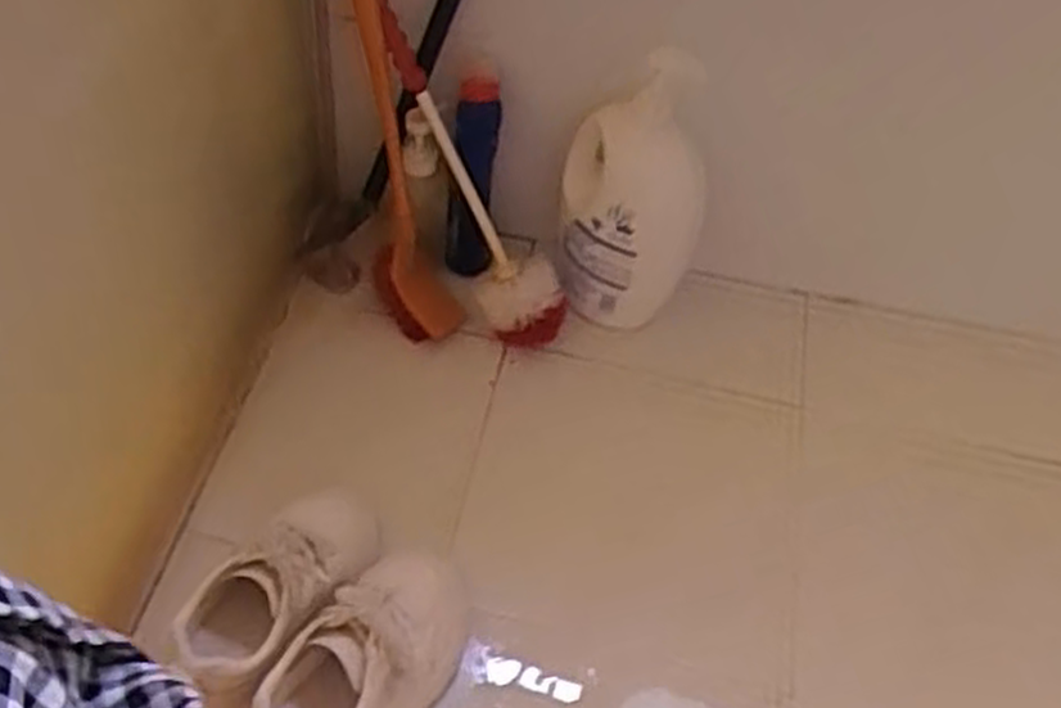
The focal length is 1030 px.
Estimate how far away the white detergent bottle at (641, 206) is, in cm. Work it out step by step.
Edges: (653, 51), (644, 325)
True size ≈ 27.0 cm
Apparent size = √((653 − 644)² + (325 − 51)²) = 274 px
Distance from the camera = focal length × true size / apparent size = 1030 × 27.0 / 274 = 101.5 cm
